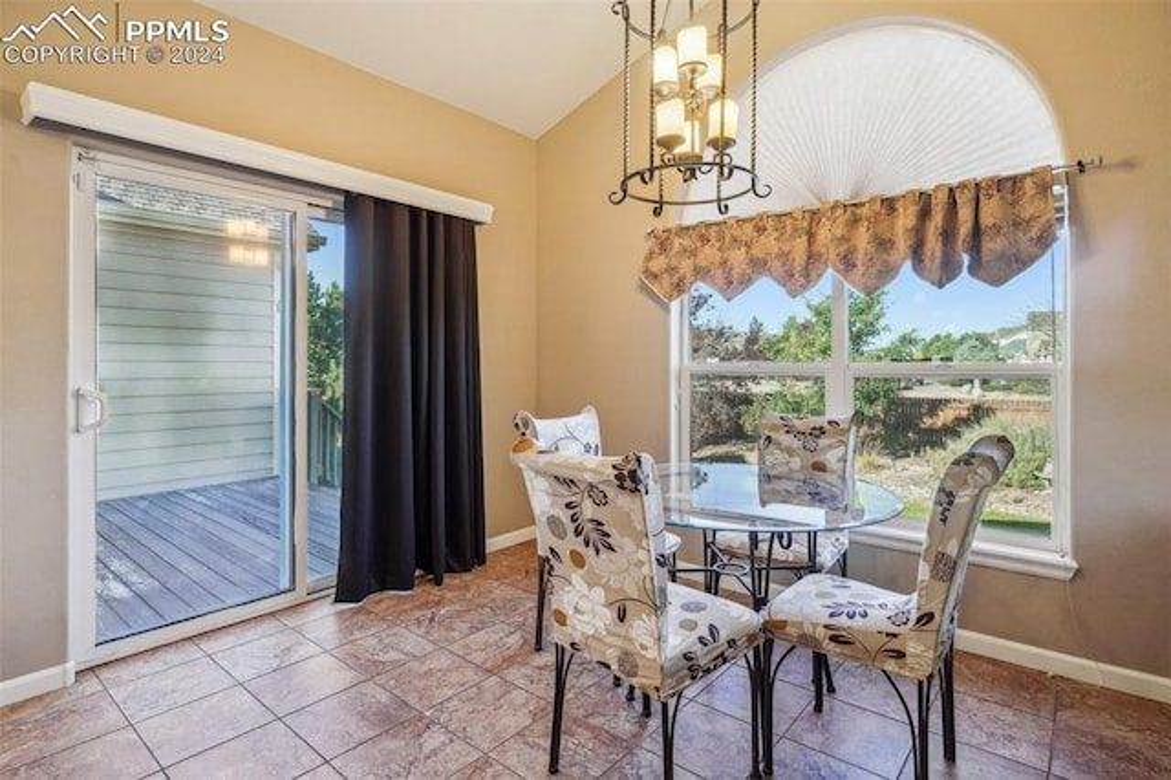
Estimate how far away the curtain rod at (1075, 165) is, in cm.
220.9
